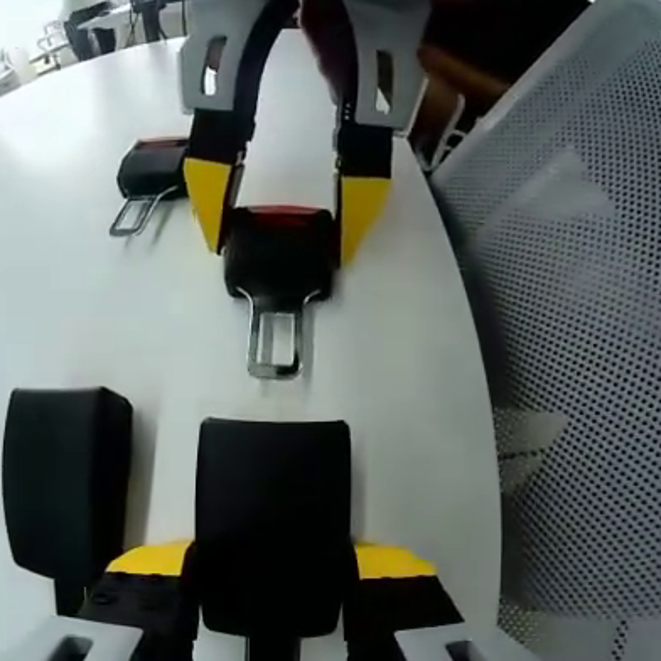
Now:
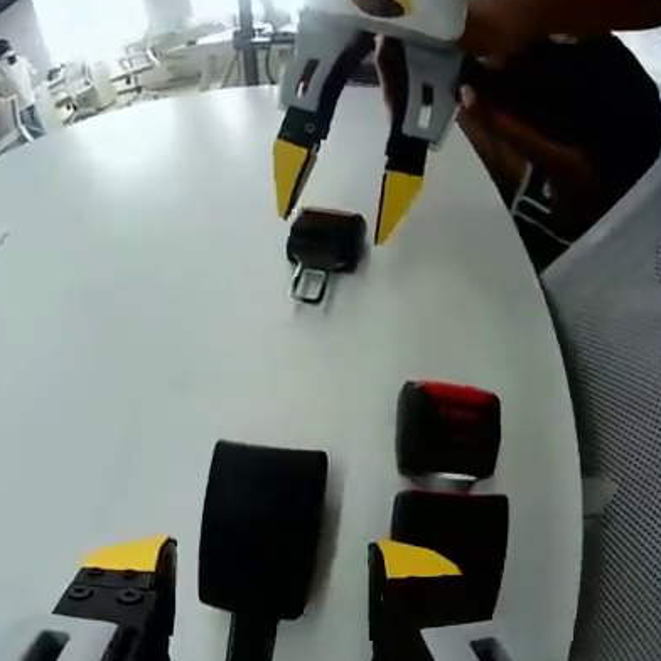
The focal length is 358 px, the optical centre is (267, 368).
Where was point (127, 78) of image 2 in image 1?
[46, 58]
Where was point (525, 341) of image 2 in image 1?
[409, 235]
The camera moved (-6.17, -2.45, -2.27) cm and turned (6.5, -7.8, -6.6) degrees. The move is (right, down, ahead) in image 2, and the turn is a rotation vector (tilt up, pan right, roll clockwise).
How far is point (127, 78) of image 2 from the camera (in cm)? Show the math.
Match in image 1: (46, 58)
Lens distortion: too large to triangulate
Depth by eye ≈ 242.4 cm
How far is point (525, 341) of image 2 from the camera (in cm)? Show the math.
Match in image 1: (409, 235)
Lens distortion: too large to triangulate
Depth by eye ≈ 18.9 cm
